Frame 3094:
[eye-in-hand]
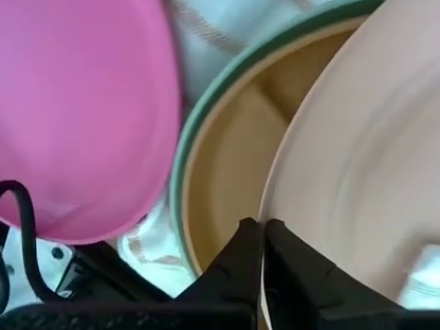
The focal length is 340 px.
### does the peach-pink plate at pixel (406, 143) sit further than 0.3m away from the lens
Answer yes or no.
No.

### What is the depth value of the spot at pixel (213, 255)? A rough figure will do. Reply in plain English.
About 0.19m.

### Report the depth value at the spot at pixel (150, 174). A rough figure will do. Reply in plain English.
The spot at pixel (150, 174) sits about 0.18m away.

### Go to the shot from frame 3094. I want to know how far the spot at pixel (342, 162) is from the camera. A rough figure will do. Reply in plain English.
The camera is 0.13m from the spot at pixel (342, 162).

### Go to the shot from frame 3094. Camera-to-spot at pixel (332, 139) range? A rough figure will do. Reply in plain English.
The depth is 0.12m.

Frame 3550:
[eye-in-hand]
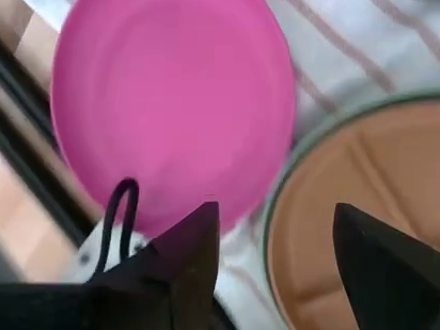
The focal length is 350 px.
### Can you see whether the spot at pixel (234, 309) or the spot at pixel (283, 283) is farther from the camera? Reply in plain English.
The spot at pixel (234, 309), I'd say.

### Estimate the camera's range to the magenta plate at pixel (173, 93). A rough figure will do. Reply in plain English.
It's about 0.24m away.

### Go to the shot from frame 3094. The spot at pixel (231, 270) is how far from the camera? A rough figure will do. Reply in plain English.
Estimated at 0.07m.

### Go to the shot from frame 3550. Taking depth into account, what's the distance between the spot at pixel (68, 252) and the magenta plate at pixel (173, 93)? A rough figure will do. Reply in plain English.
0.19m or so.

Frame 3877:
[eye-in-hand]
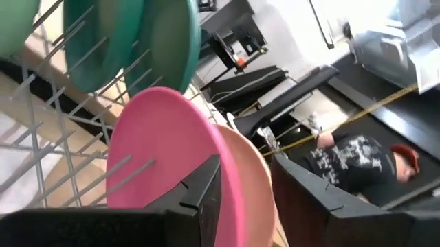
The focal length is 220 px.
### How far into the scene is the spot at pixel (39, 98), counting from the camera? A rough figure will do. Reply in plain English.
Roughly 0.31m from the viewpoint.

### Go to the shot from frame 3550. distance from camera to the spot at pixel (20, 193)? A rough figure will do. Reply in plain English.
Maybe 0.35m.

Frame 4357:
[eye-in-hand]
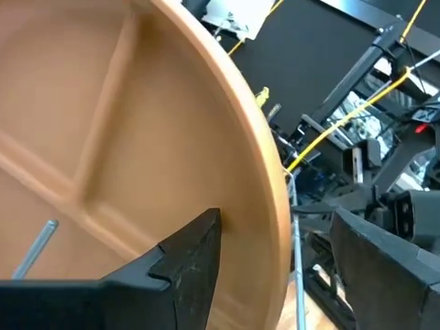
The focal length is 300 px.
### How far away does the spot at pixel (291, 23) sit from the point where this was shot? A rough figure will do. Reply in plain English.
Looks like 3.58m.

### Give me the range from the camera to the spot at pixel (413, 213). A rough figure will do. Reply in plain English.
About 0.26m from the camera.

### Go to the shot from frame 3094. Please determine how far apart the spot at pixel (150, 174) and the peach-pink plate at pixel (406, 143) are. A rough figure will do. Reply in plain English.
My estimate is 0.12m.

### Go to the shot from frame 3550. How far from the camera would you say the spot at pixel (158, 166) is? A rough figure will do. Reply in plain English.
About 0.26m from the camera.

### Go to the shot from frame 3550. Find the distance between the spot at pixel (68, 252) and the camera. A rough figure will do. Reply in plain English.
Depth: 0.33m.

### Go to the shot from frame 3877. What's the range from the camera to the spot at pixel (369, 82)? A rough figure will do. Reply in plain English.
That's 3.73m.

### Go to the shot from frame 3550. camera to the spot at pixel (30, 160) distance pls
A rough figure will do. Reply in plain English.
Its depth is about 0.32m.

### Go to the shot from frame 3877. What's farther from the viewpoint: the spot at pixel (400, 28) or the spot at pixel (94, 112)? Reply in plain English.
The spot at pixel (400, 28) lies farther out.

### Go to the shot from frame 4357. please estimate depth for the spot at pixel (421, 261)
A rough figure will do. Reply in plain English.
It's about 0.06m away.

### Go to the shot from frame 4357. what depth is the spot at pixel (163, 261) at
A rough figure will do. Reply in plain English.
Close to 0.07m.

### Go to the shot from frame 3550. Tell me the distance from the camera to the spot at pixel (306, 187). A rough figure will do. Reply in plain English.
Close to 0.22m.

